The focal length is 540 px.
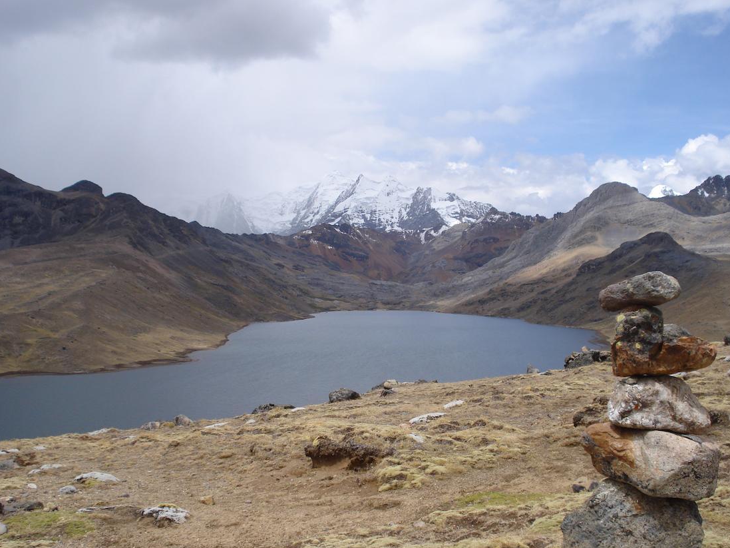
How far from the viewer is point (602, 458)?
1082cm

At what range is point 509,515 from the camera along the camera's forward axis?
568 inches

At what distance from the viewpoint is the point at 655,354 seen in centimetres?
1073

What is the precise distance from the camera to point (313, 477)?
2097cm

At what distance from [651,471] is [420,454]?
11903 millimetres

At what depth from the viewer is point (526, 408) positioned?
91.3 ft

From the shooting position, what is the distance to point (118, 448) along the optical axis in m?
28.7

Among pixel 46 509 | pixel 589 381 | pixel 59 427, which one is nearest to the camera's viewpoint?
pixel 46 509

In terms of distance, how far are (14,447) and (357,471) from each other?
2100 centimetres

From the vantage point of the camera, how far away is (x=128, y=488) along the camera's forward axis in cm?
2133

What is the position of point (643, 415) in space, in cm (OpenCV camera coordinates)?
(534, 273, 1047)

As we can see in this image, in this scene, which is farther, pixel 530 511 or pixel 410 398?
pixel 410 398

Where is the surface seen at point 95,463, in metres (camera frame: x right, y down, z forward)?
(-12.89, 9.08, 25.61)

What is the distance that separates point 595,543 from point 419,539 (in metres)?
4.71

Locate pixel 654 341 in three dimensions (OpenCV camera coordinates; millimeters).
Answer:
(5685, 1328, 10744)

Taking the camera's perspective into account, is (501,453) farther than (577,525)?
Yes

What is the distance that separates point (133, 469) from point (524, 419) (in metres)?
18.3

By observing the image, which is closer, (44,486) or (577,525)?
(577,525)

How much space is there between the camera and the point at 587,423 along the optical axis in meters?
21.7

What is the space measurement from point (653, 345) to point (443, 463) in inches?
442

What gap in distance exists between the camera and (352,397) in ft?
131

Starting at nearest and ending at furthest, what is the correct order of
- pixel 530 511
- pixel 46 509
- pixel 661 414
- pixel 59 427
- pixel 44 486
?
pixel 661 414, pixel 530 511, pixel 46 509, pixel 44 486, pixel 59 427

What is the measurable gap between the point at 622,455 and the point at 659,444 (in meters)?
0.69
